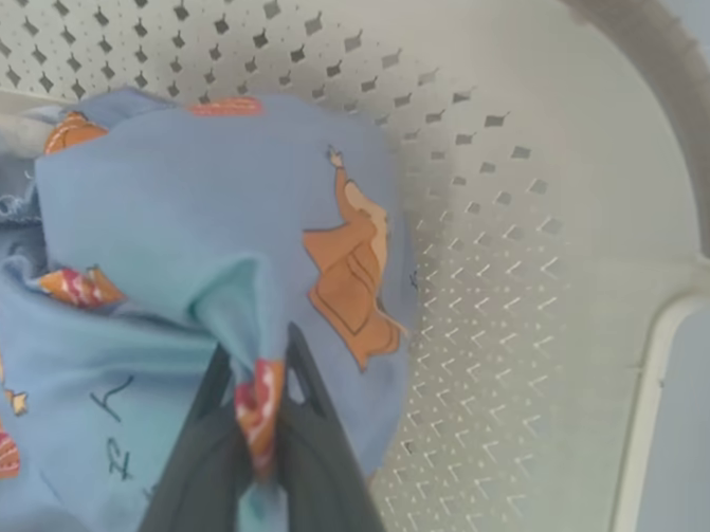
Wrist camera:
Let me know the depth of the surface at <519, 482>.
15.1cm
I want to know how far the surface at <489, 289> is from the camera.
17.2cm
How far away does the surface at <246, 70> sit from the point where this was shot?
15.7cm
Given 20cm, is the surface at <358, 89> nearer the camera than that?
Yes
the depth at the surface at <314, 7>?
12.9cm
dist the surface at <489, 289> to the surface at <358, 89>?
7.5cm
